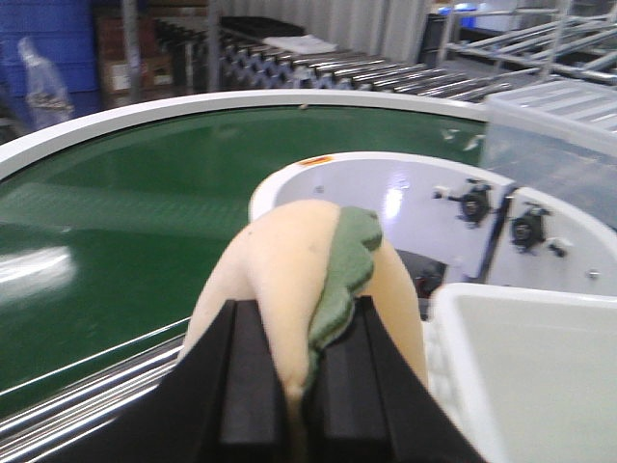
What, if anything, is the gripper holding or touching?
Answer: The gripper is holding a soft-looking, pale beige and pinkish item with a green part on it.
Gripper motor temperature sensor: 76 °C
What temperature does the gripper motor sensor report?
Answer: 76 °C
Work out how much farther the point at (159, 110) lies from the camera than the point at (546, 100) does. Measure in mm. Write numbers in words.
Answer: two hundred millimetres
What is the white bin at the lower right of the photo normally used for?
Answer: It is normally used for holding or storing items.
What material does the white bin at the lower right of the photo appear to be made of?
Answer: Most likely plastic
